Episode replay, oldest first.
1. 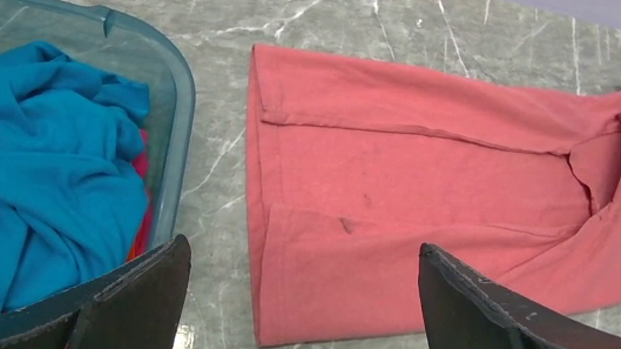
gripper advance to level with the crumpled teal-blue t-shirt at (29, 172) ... 3.6 inches.
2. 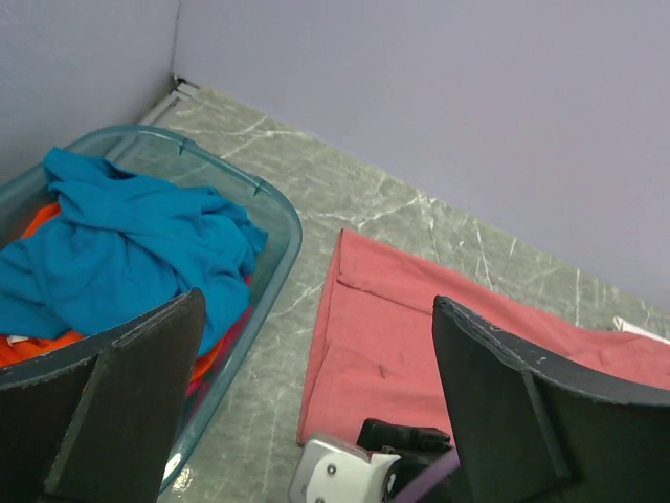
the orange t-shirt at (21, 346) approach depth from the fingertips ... 2.6 inches.
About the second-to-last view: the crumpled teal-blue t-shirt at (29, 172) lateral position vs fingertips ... 6.3 inches left.
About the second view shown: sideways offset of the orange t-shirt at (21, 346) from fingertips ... 9.7 inches left.
